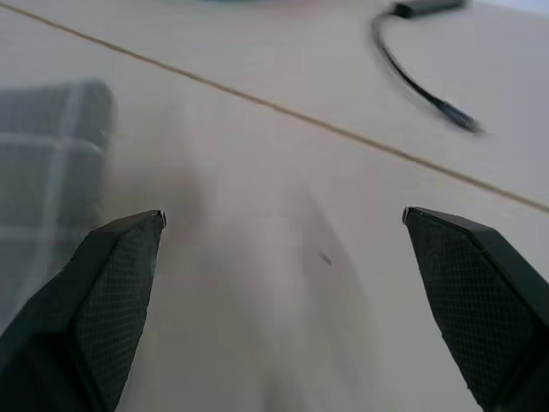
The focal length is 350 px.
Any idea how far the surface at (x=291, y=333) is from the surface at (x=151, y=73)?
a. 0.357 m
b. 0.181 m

b

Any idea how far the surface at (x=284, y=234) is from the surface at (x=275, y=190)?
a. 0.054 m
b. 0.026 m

b

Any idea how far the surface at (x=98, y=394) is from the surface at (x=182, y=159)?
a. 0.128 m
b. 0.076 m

a

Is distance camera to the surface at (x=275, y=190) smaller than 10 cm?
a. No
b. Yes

a

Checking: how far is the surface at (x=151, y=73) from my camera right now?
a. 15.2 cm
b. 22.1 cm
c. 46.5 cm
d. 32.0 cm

b

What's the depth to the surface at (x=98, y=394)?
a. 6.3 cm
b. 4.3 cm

a

